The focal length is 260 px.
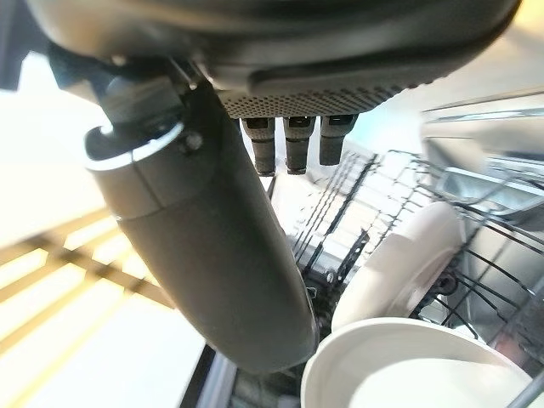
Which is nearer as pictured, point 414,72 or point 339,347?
point 414,72

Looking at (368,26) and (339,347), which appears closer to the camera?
(368,26)

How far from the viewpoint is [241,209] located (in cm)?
6.2

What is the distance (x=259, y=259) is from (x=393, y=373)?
0.791ft

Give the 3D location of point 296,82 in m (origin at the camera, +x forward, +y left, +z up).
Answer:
(0.061, -0.006, 0.031)

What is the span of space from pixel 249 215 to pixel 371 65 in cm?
4.5

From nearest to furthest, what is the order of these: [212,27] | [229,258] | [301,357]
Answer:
[212,27] → [229,258] → [301,357]

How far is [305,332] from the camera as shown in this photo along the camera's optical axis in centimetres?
9.9

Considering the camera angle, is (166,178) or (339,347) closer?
(166,178)

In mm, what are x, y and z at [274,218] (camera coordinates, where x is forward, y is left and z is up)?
(77, -1, -2)

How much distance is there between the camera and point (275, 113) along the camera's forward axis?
86 millimetres

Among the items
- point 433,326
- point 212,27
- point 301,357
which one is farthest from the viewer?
point 433,326

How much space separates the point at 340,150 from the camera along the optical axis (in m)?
0.148

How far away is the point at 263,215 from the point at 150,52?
0.042 meters

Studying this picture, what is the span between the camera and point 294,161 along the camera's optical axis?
16.2 cm

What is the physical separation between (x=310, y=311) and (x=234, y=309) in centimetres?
4.1

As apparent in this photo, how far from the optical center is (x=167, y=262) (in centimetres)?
6.5

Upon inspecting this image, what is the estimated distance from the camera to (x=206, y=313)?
0.077 m

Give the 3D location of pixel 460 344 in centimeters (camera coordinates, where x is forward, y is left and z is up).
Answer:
(20.1, -14.8, -10.3)

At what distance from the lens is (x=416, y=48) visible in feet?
0.173

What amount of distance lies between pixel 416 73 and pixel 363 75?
1.2 cm

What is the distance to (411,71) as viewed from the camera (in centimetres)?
6.0

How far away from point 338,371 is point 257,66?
0.275m
